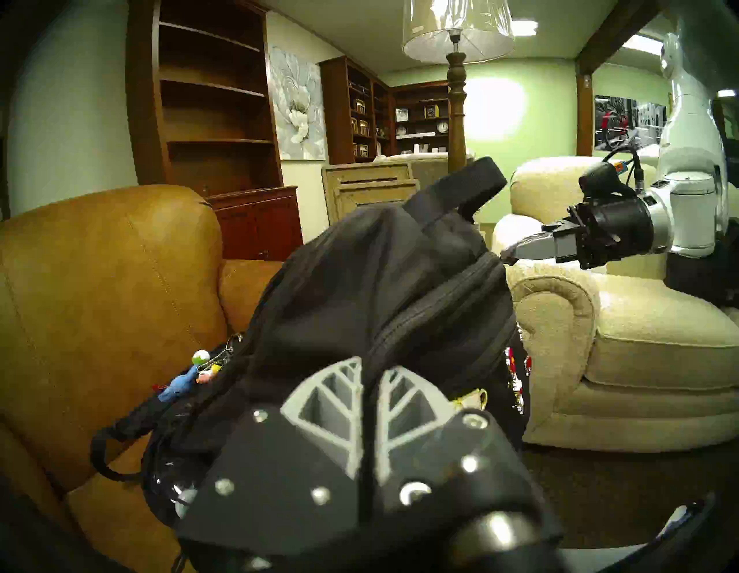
Which one is less deep in the scene, pixel 248,247 or pixel 631,221?
pixel 631,221
Of pixel 185,325 and pixel 283,316, which sits deeper in the scene?
pixel 185,325
Between pixel 434,415 and pixel 222,143, what's closest to the camera?
pixel 434,415
depth of pixel 190,99
I need it in inches.
59.2
If you measured straight from pixel 222,143 to pixel 190,99 with a ruler, what would you get? I need it in inches.
13.9
